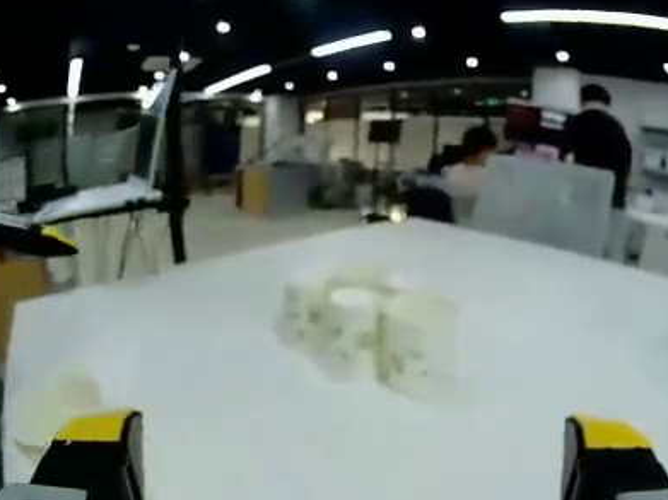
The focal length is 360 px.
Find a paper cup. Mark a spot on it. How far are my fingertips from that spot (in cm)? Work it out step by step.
Where the fingertips would meet: at (377, 405), depth ≈ 12.8 cm
Paper cup: at (352, 313), depth ≈ 33.6 cm
Ahead = object depth - fingertip depth = 33.6 - 12.8 = 20.8 cm
Right of the fingertips ≈ -0.6 cm
Down from the fingertips ≈ -0.4 cm
Distance = √(ahead² + right² + down²) = √(20.8² + (-0.6)² + (-0.4)²) = 20.8 cm
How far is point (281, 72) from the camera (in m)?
5.25
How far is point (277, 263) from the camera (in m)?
0.72
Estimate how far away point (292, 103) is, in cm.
541.3
